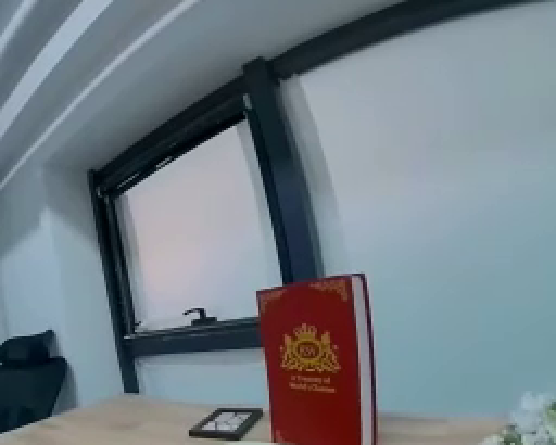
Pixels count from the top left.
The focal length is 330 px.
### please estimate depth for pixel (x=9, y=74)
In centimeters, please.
95.8 centimeters

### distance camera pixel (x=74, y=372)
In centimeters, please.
107.6 centimeters

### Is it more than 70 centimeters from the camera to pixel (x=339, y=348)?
No

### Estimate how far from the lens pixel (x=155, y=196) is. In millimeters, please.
1402 millimeters

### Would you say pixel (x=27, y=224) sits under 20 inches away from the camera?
No

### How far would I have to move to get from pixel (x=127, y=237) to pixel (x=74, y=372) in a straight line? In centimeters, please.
67.9 centimeters

